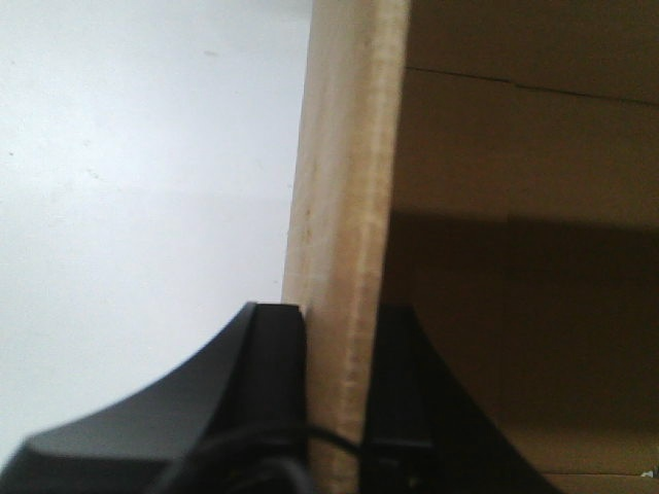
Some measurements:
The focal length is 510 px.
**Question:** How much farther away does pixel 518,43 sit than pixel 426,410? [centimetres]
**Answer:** 25.2 centimetres

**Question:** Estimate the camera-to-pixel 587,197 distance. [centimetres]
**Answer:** 35.2 centimetres

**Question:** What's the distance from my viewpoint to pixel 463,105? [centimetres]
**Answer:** 34.7 centimetres

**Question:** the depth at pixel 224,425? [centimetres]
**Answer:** 7.2 centimetres

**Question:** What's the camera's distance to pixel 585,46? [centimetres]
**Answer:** 32.9 centimetres

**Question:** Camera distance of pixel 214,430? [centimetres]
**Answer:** 6.7 centimetres

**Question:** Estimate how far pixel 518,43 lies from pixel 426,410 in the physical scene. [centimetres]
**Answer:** 31.2 centimetres

